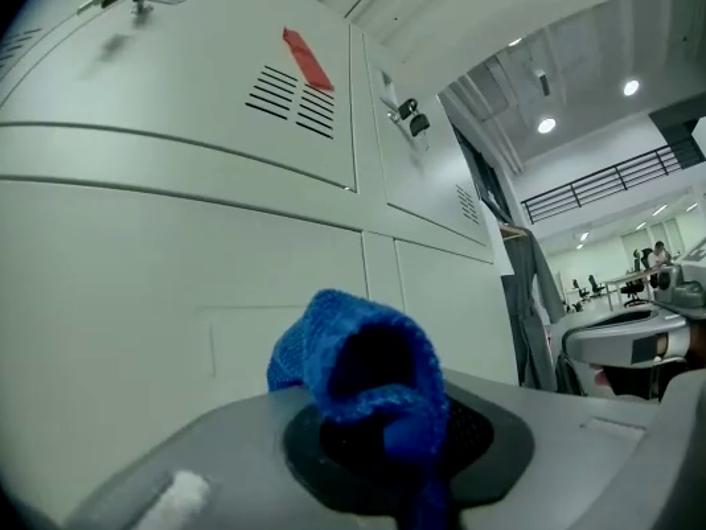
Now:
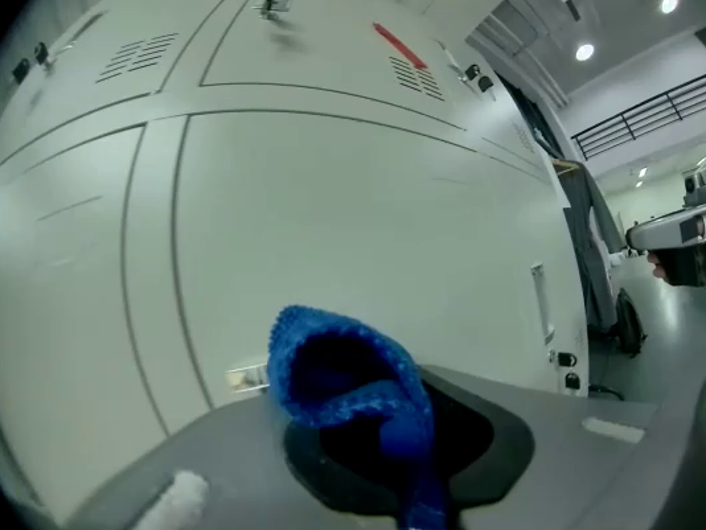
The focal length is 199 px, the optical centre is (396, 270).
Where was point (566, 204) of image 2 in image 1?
[509, 271]
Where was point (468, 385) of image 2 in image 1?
on the gripper
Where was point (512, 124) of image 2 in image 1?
[453, 186]
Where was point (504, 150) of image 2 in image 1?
[427, 222]
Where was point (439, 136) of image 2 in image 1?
[261, 204]
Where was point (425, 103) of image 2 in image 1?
[269, 138]
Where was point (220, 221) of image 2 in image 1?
out of view
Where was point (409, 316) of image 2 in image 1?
out of view
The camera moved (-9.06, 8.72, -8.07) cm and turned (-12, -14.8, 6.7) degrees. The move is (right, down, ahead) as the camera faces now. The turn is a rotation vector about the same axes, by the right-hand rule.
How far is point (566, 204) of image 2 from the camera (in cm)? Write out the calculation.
In image 1: (509, 271)
Lens distortion: too large to triangulate
Depth ≈ 83.6 cm
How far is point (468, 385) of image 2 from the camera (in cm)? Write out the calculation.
In image 1: it moves with the camera, so can't triangulate
Depth ≈ 8.0 cm
